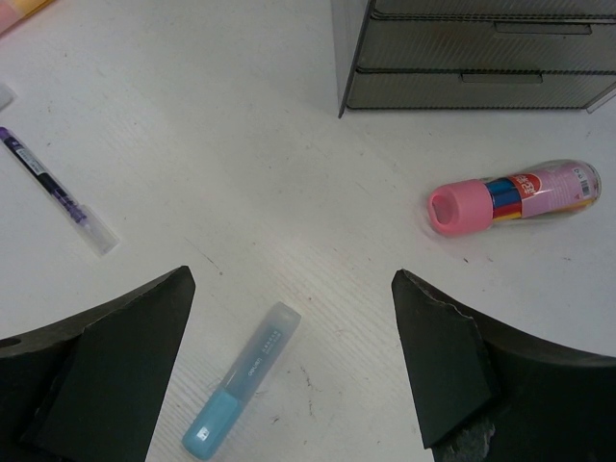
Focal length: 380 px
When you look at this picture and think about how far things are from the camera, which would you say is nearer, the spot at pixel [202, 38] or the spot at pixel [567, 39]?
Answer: The spot at pixel [567, 39].
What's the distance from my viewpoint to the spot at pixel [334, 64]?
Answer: 14.0 in.
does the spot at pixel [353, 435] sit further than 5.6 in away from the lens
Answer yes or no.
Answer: Yes.
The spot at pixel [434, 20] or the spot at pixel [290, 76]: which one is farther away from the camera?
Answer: The spot at pixel [290, 76].
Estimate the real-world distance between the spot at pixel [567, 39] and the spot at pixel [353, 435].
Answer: 12.7 in.
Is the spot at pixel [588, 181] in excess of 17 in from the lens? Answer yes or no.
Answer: No.
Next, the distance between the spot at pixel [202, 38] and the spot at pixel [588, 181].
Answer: 14.0 in.
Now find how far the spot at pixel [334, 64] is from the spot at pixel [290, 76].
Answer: 1.8 in.
